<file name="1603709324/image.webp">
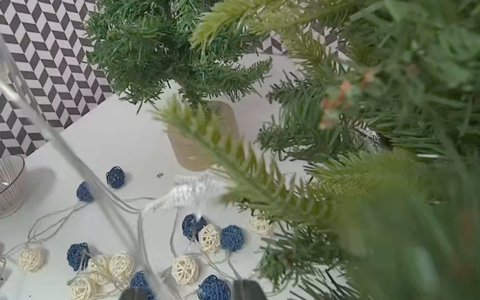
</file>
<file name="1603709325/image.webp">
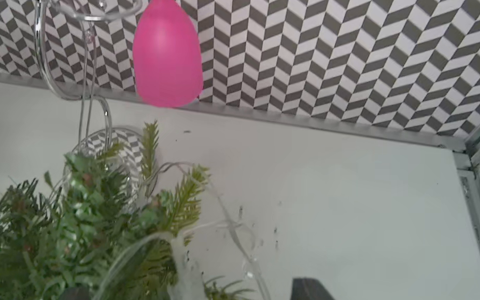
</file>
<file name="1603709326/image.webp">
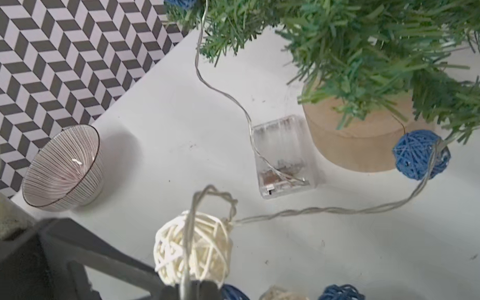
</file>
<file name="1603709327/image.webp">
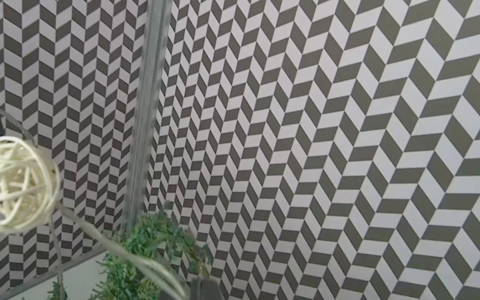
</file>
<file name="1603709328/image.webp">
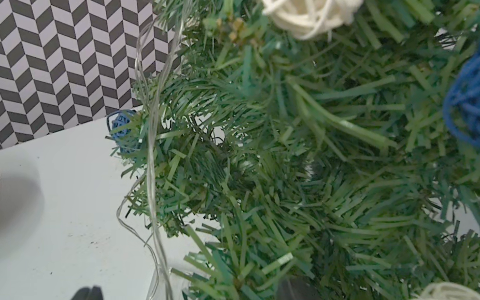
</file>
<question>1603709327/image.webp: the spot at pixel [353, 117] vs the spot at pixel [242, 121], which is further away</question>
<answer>It would be the spot at pixel [242, 121].</answer>
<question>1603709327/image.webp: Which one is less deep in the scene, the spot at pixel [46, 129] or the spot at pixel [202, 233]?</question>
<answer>It looks like the spot at pixel [46, 129] is nearer.</answer>
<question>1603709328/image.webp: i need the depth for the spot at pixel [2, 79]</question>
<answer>0.415 m, roughly.</answer>
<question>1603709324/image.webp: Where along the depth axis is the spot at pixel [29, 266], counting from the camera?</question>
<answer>Maybe 0.414 m.</answer>
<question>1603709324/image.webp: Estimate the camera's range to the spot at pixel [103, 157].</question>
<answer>0.552 m from the camera.</answer>
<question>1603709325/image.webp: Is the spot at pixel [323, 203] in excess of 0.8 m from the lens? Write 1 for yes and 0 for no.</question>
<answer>0</answer>
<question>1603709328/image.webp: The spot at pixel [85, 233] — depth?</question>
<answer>The depth is 0.388 m.</answer>
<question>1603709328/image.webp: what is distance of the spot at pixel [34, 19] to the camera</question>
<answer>0.397 m.</answer>
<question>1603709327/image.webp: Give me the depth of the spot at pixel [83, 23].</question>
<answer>Somewhere near 0.511 m.</answer>
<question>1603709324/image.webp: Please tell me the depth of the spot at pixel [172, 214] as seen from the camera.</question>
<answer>About 0.454 m.</answer>
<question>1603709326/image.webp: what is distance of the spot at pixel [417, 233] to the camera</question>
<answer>0.322 m or so.</answer>
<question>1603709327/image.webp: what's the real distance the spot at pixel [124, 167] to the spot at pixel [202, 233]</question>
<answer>I get 0.211 m.</answer>
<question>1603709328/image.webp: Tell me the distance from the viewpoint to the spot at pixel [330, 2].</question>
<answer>It's about 0.083 m away.</answer>
